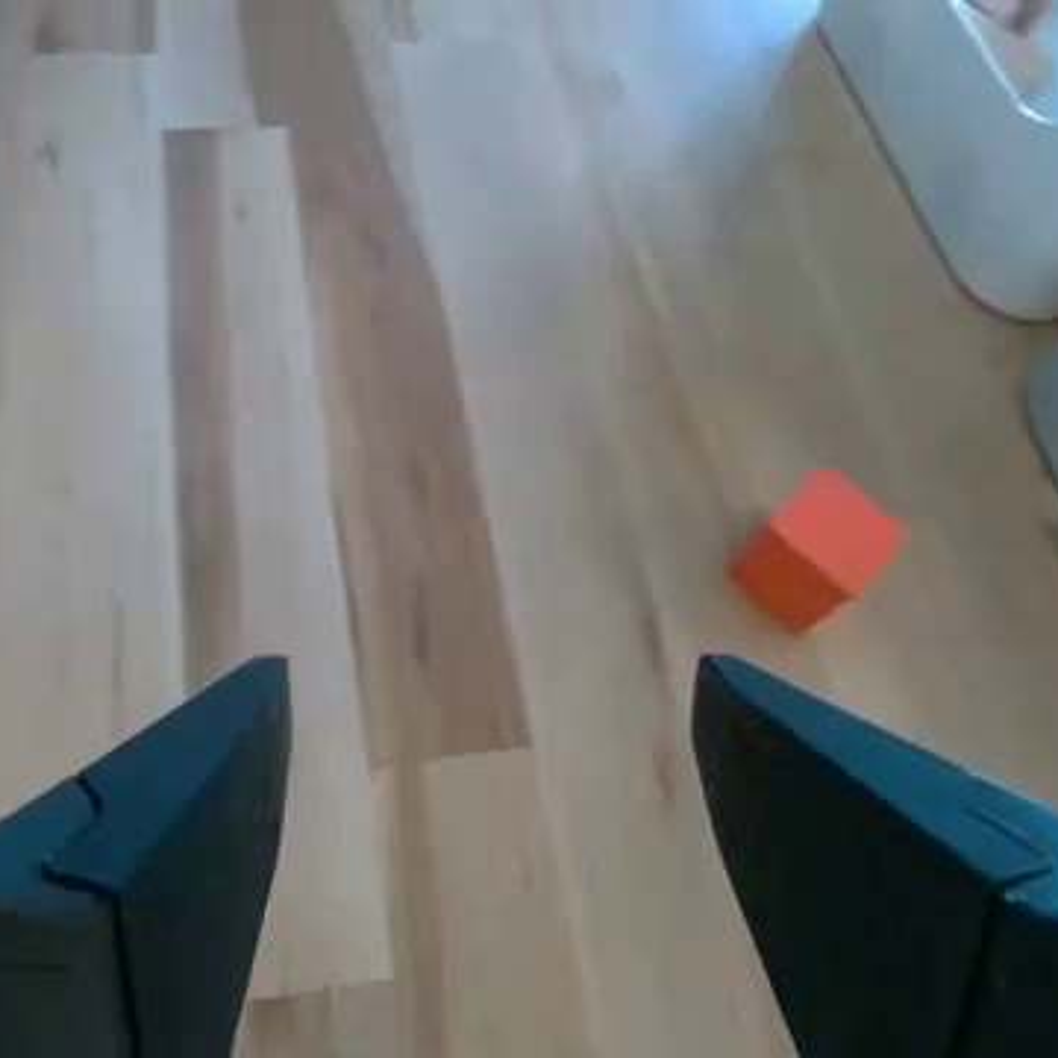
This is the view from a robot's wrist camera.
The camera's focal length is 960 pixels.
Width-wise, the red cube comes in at 1.7 inches.
